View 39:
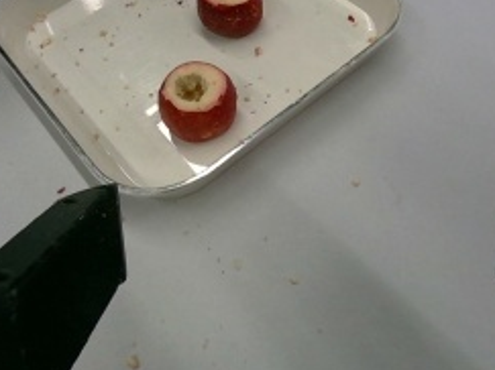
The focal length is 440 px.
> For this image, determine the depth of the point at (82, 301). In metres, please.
0.08m.
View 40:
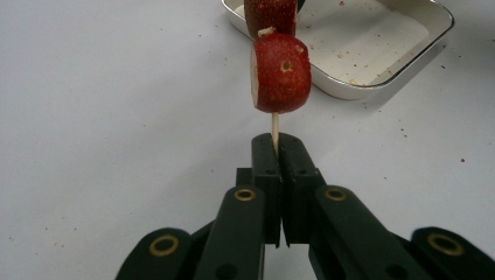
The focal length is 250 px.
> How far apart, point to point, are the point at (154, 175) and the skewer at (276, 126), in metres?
0.08m.
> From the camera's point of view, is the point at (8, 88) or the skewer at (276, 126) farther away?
The point at (8, 88).
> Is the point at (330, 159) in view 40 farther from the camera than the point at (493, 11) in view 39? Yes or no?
No.
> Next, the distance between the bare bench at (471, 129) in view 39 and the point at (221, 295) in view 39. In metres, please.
0.12m.
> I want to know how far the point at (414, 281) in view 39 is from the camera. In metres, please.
0.15m.
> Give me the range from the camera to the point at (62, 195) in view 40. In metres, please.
0.13m.
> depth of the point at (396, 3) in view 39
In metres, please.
0.18m.
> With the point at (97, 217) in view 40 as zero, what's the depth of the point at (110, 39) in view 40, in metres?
0.07m.
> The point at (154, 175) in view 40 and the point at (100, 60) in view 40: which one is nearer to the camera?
The point at (154, 175) in view 40.
